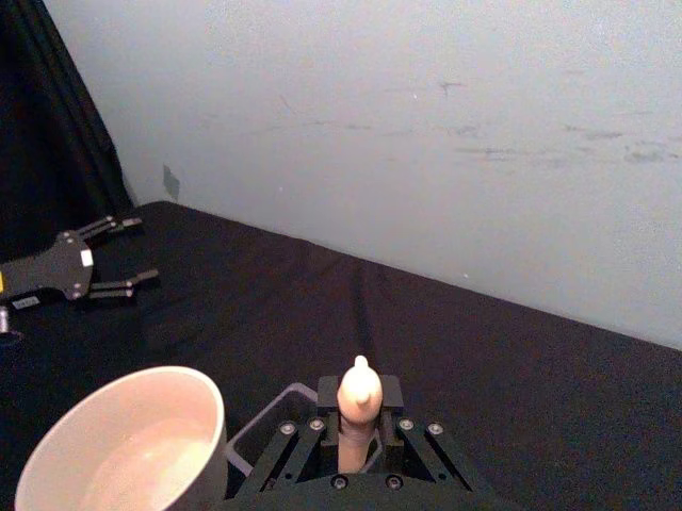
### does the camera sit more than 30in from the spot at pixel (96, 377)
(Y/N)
N.

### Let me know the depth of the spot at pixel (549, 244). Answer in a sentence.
The spot at pixel (549, 244) has a depth from the camera of 15.4in.

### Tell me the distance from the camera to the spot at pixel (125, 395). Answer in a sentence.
The distance between the camera and the spot at pixel (125, 395) comes out to 12.9in.

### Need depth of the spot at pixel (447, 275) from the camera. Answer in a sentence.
The image puts the spot at pixel (447, 275) at a depth of 19.4in.

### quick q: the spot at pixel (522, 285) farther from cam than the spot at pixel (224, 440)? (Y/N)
Y.

